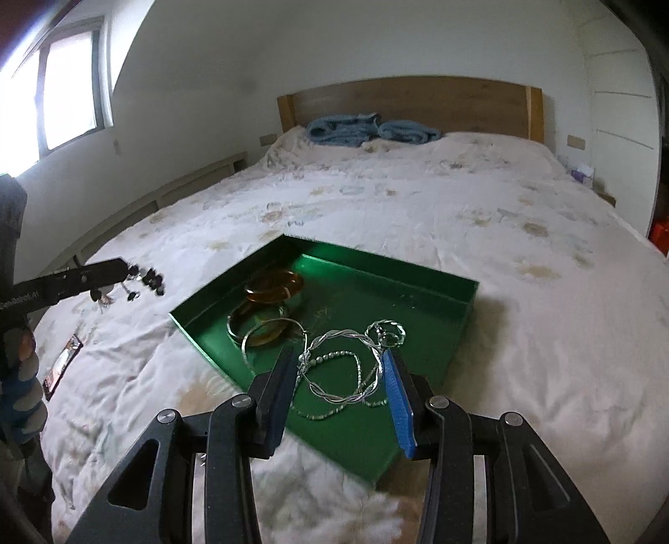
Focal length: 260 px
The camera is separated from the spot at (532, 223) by 39.2 cm.
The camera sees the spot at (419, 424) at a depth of 7.0 cm.
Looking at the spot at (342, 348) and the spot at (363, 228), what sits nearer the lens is the spot at (342, 348).
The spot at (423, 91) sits 120.0 cm from the camera.
